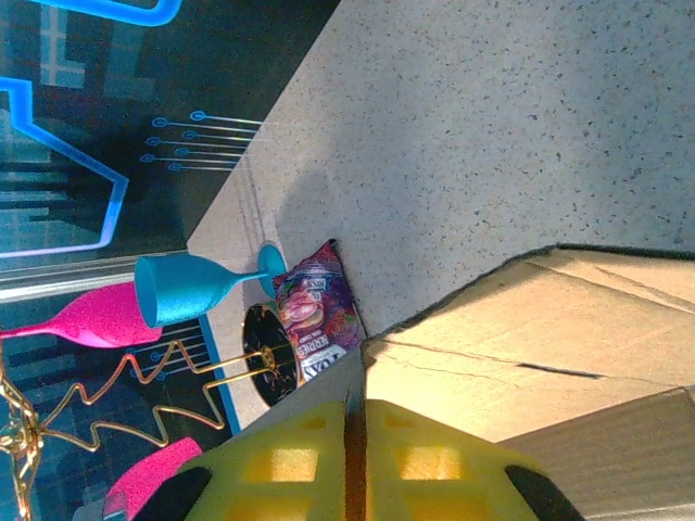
Query: how far the spot at (617, 89) from the spot at (321, 193)
Report lengths in cm. Roughly is fine.
Result: 30 centimetres
Query: Tell which is farther away: the spot at (113, 187) or the spot at (90, 54).
Result: The spot at (113, 187)
Query: Depth estimate for the spot at (74, 363), please. Report lengths in cm. Roughly is fine.
Result: 72 centimetres
Query: please estimate depth for the spot at (278, 83)
Report lengths in cm. Roughly is fine.
Result: 49 centimetres
Query: Depth to the spot at (617, 89), please. Report lengths in cm. Roughly is fine.
Result: 25 centimetres
Query: Measure how far the spot at (113, 187) and the spot at (74, 363) are from each other. Report lengths in cm. Roughly is fine.
Result: 34 centimetres
Query: Estimate depth: the spot at (321, 193). Report lengths in cm. Roughly is fine.
Result: 48 centimetres
